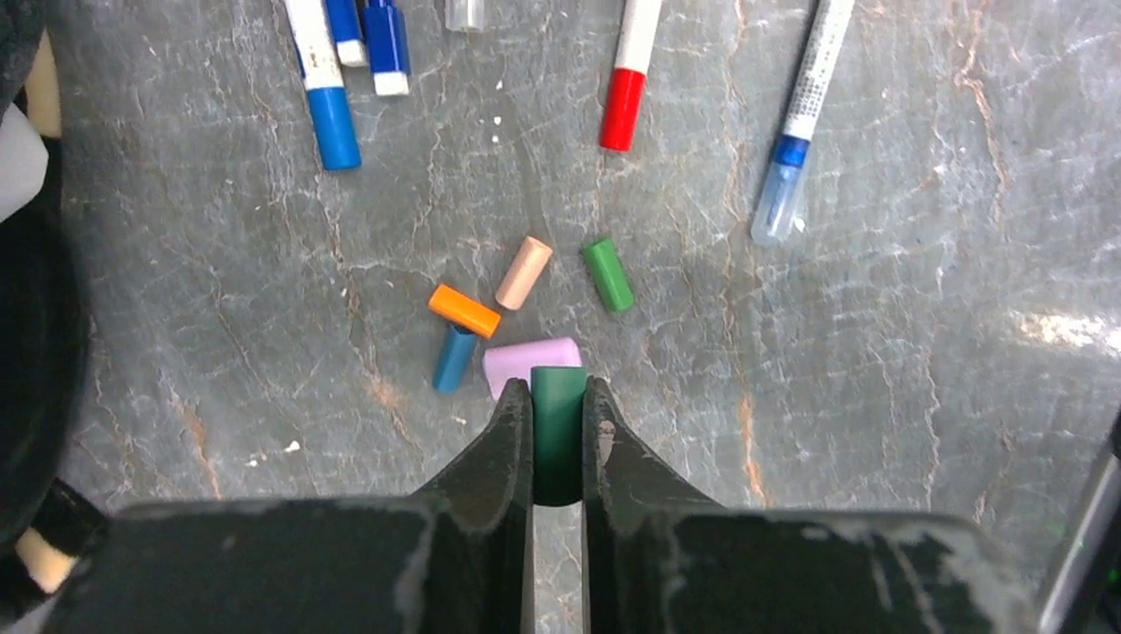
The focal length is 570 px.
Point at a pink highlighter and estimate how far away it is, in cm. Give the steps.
Pixel: (512, 359)
Edges: (486, 376), (574, 342)
Size in the image = √((574 − 486)² + (376 − 342)²) = 94 px
Physical size ≈ 4.1 cm
Depth = focal length × physical size / size in the image = 570 × 4.1 / 94 = 24.9 cm
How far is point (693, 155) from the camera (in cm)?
23.3
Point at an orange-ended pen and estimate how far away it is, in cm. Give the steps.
Pixel: (450, 303)
Edges: (432, 294), (496, 329)
Size in the image = √((496 − 432)² + (329 − 294)²) = 73 px
Physical size ≈ 3.1 cm
Depth = focal length × physical size / size in the image = 570 × 3.1 / 73 = 24.2 cm
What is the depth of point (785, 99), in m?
0.226
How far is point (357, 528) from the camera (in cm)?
3.4
